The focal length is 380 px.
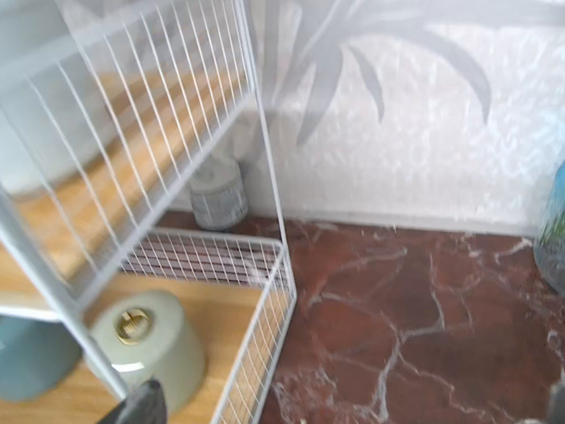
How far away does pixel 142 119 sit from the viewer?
10.04 inches

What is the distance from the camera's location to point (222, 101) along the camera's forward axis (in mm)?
264

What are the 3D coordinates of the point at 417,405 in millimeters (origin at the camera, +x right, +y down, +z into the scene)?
(124, 163, 346)

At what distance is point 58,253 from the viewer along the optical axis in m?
0.18

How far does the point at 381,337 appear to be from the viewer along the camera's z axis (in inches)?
15.70

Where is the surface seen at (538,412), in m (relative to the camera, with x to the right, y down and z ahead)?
(0.225, 0.165, 0.315)

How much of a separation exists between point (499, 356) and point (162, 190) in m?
0.34

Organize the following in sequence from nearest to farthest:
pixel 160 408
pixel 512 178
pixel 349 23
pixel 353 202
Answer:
pixel 160 408, pixel 349 23, pixel 512 178, pixel 353 202

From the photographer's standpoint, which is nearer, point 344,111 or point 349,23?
point 349,23

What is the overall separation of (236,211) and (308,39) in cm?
23.5

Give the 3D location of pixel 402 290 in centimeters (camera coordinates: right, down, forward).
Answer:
(13.9, 8.4, 43.1)

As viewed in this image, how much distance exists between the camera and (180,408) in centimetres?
38.5

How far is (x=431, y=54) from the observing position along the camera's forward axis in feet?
1.28

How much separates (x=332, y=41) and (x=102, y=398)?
15.86 inches

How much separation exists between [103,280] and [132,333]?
0.19 metres

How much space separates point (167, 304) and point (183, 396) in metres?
0.08

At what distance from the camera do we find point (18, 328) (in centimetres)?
38.1

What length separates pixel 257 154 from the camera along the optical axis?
1.795 ft

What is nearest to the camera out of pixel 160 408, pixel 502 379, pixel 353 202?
pixel 160 408

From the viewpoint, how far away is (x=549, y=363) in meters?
0.34

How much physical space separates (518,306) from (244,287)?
30.6 cm

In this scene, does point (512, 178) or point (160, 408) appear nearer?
point (160, 408)

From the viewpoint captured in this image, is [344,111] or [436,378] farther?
[344,111]
